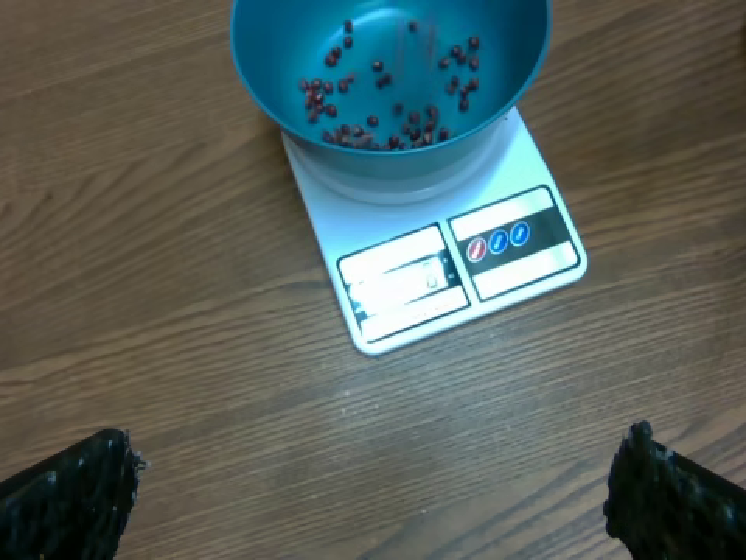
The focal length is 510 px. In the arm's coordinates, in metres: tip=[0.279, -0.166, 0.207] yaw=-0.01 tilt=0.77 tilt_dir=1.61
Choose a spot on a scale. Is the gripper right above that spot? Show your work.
Scale: at (449, 243)
Where the gripper would land: (392, 449)
Error right in the image ≈ 0.034 m
Error up in the image ≈ 0.120 m
Image right, in the arm's axes = (cos(yaw), sin(yaw)) = (cos(-0.01), sin(-0.01)) = (1.000, -0.010)
Image up, in the arm's axes = (-sin(yaw), cos(yaw)) = (0.010, 1.000)
Move = error right × image right + error up × image up = 0.034 × (1.000, -0.010) + 0.120 × (0.010, 1.000) = (0.035, 0.120) m
Target = tip + move = (0.279, -0.166) + (0.035, 0.120) = (0.314, -0.046) m
Distance to move = √(0.035² + 0.120²) = 0.125 m
Lined up (within 0.02 m)? 0.125 ≥ 0.02, so no
